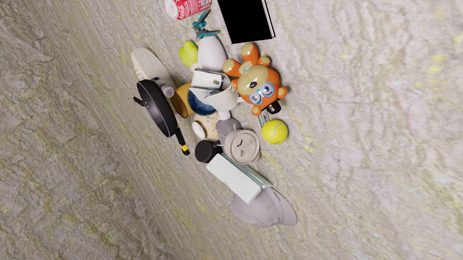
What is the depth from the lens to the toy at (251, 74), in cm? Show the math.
Opposite edges: (241, 53), (280, 108)
True size parallel to the image plane ≈ 16.2 cm
Size in pixels = √((280 - 241)² + (108 - 53)²) = 67 px
Focal length ≈ 330 px
Distance = focal length × true size / size in pixels = 330 × 16.2 / 67 = 79.8 cm
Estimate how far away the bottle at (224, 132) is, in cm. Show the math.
Opposite edges: (229, 111), (223, 151)
True size parallel to the image plane ≈ 13.2 cm
Size in pixels = √((229 - 223)² + (151 - 111)²) = 40 px
Distance = focal length × true size / size in pixels = 330 × 13.2 / 40 = 108.9 cm
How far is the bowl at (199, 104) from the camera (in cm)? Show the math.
Opposite edges: (188, 90), (221, 90)
True size parallel to the image plane ≈ 10.0 cm
Size in pixels = 221 - 188 = 33 px
Distance = focal length × true size / size in pixels = 330 × 10.0 / 33 = 100.0 cm
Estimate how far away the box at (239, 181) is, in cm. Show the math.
Opposite edges: (215, 155), (259, 193)
True size parallel to the image plane ≈ 18.9 cm
Size in pixels = √((259 - 215)² + (193 - 155)²) = 58 px
Distance = focal length × true size / size in pixels = 330 × 18.9 / 58 = 107.5 cm
